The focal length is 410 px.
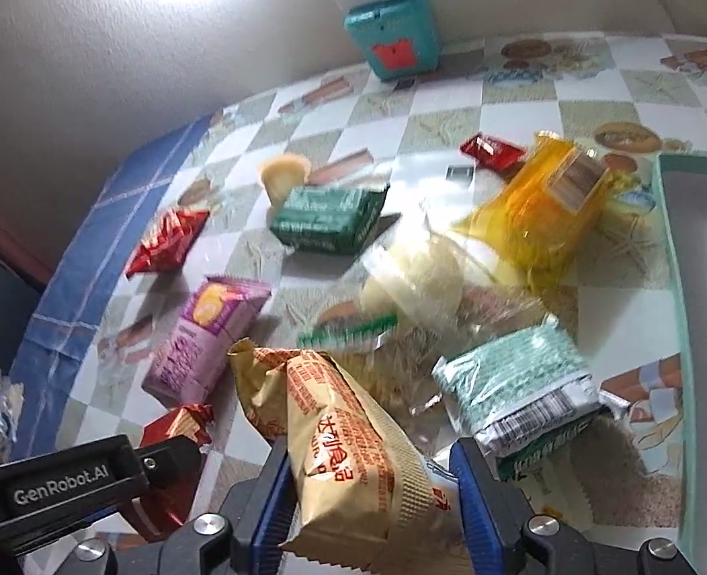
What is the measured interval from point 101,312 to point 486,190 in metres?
0.410

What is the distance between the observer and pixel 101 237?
0.534m

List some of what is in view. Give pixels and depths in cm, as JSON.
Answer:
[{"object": "tan snack bag", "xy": [344, 449], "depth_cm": 9.1}, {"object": "mint-green packet", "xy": [525, 389], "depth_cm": 15.0}]

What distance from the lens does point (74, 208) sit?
2.963ft

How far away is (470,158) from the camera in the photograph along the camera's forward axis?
281 mm

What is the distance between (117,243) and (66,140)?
0.445 m

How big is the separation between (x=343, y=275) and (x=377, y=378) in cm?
9.7

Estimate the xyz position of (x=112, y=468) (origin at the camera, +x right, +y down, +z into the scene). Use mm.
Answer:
(-75, 53, 103)

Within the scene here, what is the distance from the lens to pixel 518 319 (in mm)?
190

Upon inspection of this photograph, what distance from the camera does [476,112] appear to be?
12.51 inches

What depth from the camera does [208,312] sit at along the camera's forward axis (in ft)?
0.862

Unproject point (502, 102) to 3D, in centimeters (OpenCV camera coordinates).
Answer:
(12.4, -16.2, 31.3)

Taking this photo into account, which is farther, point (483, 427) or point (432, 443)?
point (432, 443)

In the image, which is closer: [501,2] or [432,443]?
[432,443]

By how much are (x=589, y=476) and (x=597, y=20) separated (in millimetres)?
438

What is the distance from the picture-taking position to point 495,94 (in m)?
0.323

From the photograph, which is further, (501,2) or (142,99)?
(142,99)

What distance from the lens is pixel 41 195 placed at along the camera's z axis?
0.877 metres
